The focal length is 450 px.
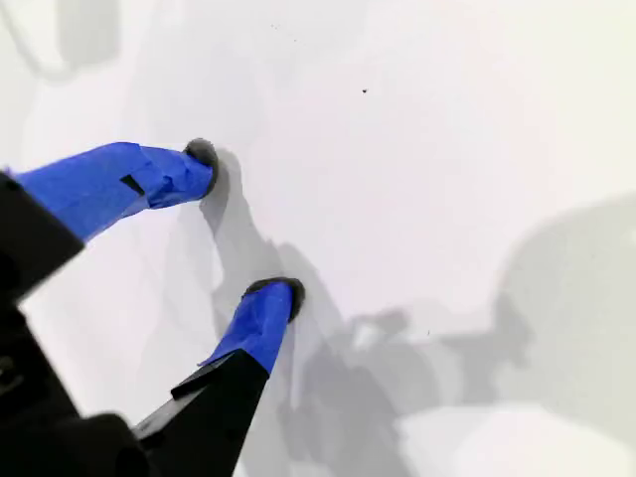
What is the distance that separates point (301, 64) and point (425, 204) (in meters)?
0.053

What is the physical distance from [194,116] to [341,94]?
0.180ft

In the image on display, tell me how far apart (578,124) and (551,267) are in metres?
0.033

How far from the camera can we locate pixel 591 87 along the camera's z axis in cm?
9.5

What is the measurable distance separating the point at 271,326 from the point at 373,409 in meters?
0.047

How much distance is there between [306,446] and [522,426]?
0.071 meters

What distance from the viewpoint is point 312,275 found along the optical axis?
0.138m

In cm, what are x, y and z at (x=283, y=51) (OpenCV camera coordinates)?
(-1.1, -5.4, 13.0)

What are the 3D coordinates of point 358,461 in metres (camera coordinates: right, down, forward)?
(0.012, 0.071, 0.144)

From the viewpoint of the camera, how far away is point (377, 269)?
0.417ft

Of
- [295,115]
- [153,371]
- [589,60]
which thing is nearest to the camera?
[589,60]

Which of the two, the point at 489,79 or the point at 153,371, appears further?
the point at 153,371

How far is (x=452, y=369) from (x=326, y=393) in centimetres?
4.3

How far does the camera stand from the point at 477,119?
0.353 ft

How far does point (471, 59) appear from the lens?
0.106 m

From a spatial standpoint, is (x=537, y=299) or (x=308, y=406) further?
(x=308, y=406)

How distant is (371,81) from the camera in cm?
11.9

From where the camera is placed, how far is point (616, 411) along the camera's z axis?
0.104 m

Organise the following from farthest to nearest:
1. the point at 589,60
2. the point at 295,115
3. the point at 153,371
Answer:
the point at 153,371
the point at 295,115
the point at 589,60

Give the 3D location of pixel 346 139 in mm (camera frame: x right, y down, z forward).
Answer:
(7, -27, 125)

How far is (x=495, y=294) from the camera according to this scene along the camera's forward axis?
11.3 cm

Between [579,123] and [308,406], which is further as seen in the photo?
[308,406]

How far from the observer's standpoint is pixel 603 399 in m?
0.105
